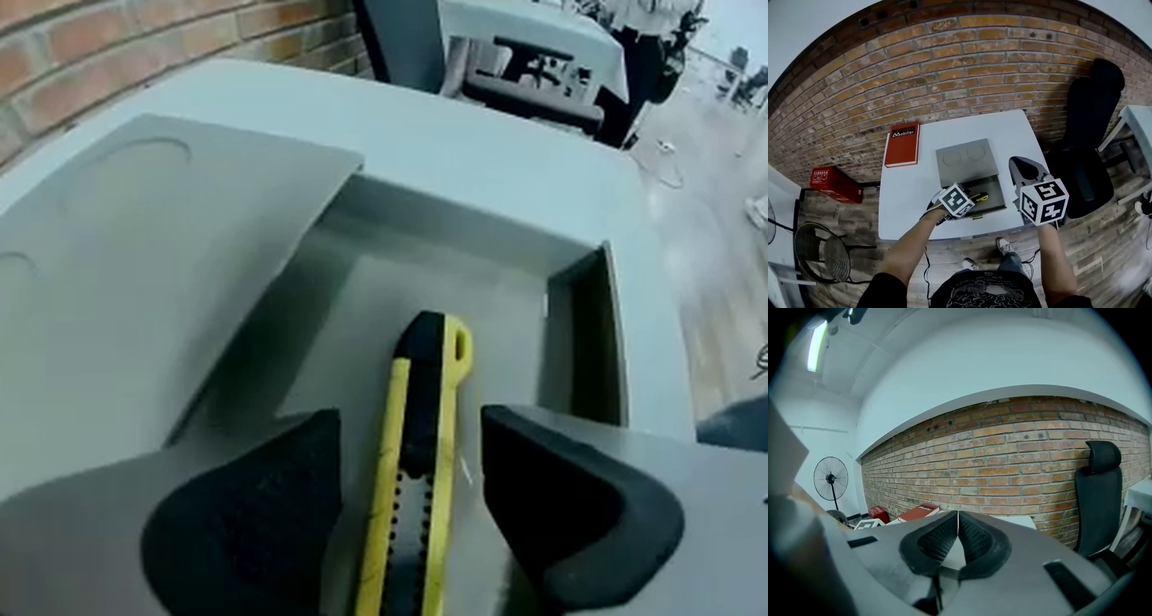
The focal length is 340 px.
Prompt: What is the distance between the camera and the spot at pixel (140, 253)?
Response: 0.123 m

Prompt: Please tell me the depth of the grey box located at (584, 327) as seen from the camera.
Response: 0.168 m

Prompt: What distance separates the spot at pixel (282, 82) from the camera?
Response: 0.341 m

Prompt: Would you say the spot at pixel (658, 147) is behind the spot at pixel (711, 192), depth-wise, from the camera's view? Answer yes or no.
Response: Yes

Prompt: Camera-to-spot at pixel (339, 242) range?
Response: 0.194 m

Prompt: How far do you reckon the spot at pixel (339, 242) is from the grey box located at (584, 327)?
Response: 0.146 m

